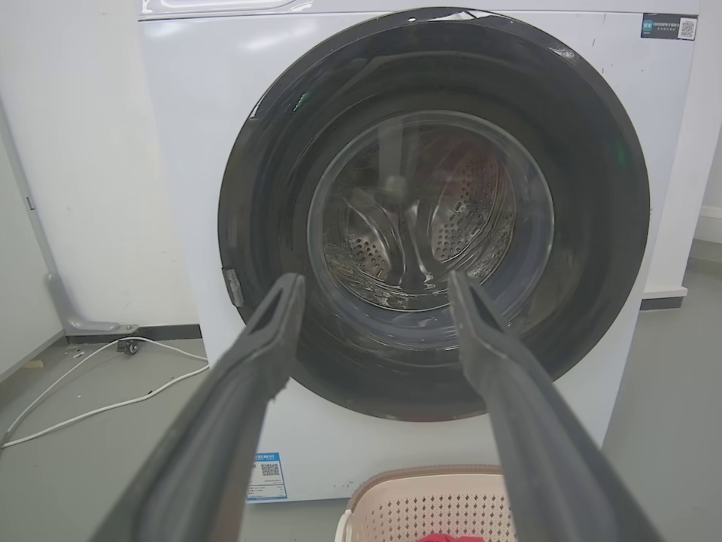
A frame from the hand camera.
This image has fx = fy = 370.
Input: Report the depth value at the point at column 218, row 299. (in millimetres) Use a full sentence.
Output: The point at column 218, row 299 has a depth from the camera of 485mm.
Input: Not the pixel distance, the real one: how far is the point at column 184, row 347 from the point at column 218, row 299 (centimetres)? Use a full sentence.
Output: The 3D distance between the point at column 184, row 347 and the point at column 218, row 299 comes to 79.0cm.
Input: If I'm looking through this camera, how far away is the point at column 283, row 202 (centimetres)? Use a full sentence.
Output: The point at column 283, row 202 appears at a camera distance of 42.7cm.
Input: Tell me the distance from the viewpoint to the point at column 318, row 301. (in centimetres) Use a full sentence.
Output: The camera sees the point at column 318, row 301 at a depth of 48.4cm.
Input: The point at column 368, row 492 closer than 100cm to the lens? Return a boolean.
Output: True
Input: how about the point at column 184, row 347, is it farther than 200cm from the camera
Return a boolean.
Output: False
